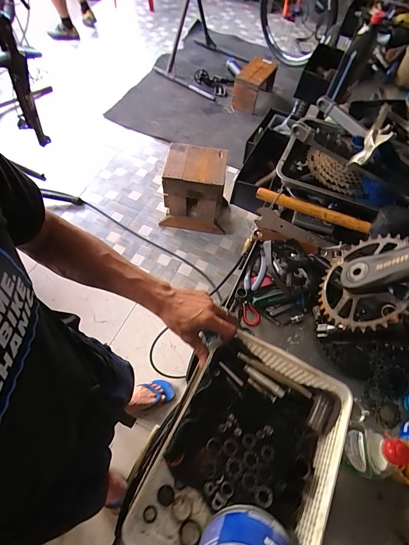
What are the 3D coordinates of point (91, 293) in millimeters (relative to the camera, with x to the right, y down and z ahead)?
(-554, 101, 1448)

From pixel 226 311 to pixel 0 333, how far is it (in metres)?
0.341

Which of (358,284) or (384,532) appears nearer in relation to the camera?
(358,284)

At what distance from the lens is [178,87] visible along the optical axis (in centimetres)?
230.1

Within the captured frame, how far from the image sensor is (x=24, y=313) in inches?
10.66

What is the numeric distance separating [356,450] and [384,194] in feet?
1.702

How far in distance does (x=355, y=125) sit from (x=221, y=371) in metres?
0.669

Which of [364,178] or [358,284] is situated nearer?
[358,284]

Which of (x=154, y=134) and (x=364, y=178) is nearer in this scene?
(x=364, y=178)

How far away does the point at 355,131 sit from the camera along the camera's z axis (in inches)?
28.97

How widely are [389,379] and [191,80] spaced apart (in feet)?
8.671

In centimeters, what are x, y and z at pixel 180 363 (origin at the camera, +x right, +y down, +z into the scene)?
(-11.4, 43.5, 140.3)

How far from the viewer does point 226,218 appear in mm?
1847

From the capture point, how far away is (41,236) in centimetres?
46.9

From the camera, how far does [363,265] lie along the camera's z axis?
37.3 centimetres

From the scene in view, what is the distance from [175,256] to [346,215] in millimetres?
1101

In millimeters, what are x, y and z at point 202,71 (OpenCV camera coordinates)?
(-14, -1591, 2335)

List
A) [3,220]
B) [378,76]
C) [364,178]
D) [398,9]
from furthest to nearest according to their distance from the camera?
[398,9], [378,76], [364,178], [3,220]

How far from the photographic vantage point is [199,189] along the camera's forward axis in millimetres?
1450

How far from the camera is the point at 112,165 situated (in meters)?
1.931

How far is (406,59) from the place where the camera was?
100.3 cm

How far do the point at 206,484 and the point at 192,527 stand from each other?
59mm

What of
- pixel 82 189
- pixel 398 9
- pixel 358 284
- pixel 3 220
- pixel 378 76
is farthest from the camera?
pixel 82 189
